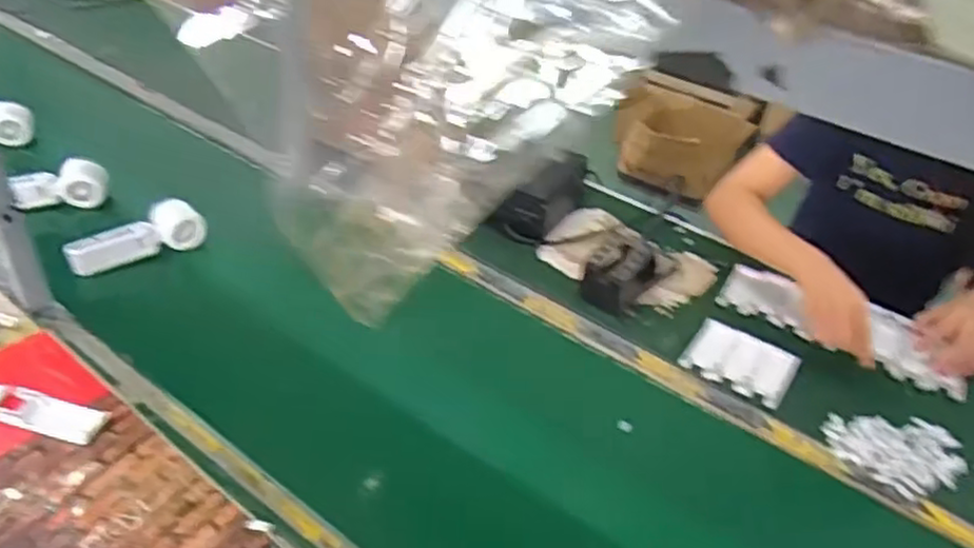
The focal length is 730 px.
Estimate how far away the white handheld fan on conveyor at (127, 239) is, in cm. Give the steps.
Opposite edges: (63, 254), (204, 217)
Physical size ≈ 19.8 cm
Size in pixels = √((204 - 63)² + (254 - 217)²) = 146 px
Depth = focal length · physical size / size in pixels = 730 · 19.8 / 146 = 99.0 cm
